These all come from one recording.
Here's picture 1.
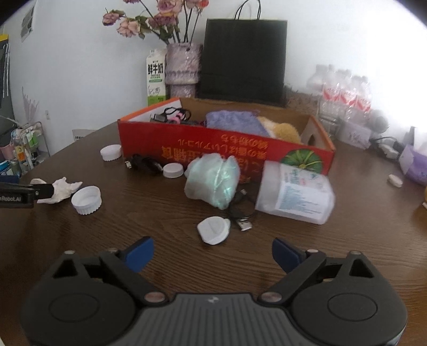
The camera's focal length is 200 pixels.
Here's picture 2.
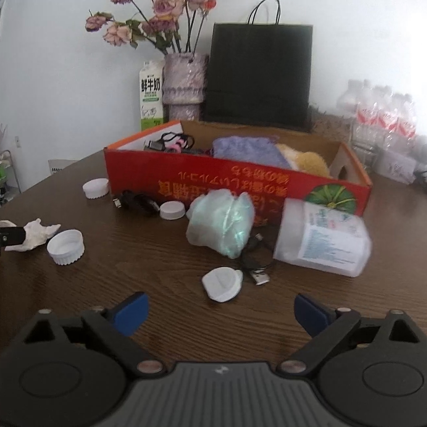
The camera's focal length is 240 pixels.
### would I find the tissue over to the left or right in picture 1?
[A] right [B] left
B

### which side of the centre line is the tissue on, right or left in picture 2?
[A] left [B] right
A

